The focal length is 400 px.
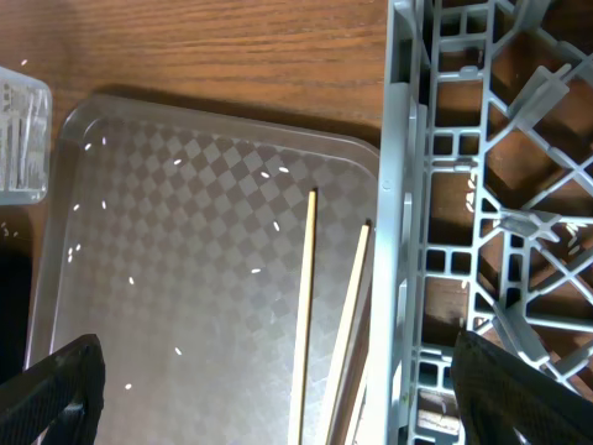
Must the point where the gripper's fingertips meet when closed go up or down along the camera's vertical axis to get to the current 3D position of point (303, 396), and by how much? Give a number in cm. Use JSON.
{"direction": "down", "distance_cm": 8.6}

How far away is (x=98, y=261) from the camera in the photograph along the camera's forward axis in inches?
13.47

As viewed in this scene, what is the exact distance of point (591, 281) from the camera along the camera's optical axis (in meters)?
0.213

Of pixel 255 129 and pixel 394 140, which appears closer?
pixel 394 140

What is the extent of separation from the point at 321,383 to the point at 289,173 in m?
0.145

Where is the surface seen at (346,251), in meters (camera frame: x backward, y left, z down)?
(-0.264, -0.032, 0.019)

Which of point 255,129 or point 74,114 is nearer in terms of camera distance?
point 255,129

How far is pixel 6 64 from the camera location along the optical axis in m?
0.380

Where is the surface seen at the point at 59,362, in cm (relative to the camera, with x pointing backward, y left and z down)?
(-8.1, 4.9, 2.9)

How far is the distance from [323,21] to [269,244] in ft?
0.510

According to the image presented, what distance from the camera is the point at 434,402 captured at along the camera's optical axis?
0.243 m

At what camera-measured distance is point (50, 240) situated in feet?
1.190

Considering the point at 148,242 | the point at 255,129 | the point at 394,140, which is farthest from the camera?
the point at 148,242

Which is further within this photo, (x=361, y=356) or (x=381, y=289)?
(x=361, y=356)

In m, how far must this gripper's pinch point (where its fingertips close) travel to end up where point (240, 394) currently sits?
0.225

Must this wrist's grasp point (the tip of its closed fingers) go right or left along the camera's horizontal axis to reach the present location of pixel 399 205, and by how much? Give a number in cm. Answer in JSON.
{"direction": "right", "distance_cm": 4.5}

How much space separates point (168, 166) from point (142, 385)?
0.601 feet

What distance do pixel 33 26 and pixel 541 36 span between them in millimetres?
416

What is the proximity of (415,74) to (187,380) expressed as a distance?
27.1cm

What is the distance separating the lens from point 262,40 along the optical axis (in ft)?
0.936

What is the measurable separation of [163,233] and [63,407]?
24.3 cm

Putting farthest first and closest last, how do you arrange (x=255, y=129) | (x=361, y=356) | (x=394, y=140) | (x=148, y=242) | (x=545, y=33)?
1. (x=148, y=242)
2. (x=255, y=129)
3. (x=361, y=356)
4. (x=545, y=33)
5. (x=394, y=140)

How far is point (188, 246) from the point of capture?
308 mm

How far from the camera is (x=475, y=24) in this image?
225 millimetres

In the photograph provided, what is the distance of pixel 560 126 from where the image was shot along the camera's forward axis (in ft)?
0.718

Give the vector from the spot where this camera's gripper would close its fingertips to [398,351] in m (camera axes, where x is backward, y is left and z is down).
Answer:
(-0.084, -0.049, 0.023)

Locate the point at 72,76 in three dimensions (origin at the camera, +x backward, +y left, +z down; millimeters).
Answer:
(-350, 201, -132)
